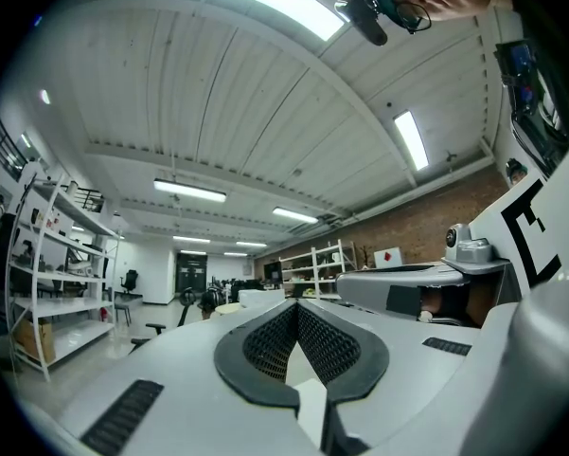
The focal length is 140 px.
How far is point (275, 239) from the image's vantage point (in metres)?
5.885

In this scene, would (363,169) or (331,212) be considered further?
(331,212)

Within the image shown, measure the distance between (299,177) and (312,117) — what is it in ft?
3.802

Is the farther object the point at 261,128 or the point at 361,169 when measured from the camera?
the point at 361,169

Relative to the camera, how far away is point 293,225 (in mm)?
4785

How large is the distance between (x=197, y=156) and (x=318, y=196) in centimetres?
246.7

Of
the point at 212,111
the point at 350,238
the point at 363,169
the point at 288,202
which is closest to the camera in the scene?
the point at 212,111

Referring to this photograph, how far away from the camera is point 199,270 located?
19.345 feet

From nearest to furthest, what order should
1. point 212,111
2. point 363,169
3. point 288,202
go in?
point 212,111 < point 363,169 < point 288,202

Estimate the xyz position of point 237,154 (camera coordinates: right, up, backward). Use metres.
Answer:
(-0.693, 1.067, -1.907)

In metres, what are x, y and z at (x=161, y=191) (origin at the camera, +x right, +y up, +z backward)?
(-2.618, 0.760, -2.508)

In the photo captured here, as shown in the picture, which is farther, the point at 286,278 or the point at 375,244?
the point at 286,278

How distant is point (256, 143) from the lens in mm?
1758

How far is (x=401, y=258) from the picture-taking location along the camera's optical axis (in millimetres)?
2235

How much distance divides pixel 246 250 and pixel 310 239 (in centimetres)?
278.9

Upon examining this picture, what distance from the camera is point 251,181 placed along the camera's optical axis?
7.862 ft

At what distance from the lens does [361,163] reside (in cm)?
210.6

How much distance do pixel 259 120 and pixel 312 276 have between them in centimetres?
449.2

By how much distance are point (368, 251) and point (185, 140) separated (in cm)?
426.5

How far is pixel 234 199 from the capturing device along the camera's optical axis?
3.087 meters

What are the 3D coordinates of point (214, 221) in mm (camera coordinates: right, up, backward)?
(-1920, 182, -3744)

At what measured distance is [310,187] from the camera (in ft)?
9.101

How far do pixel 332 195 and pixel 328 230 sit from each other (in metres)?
1.649
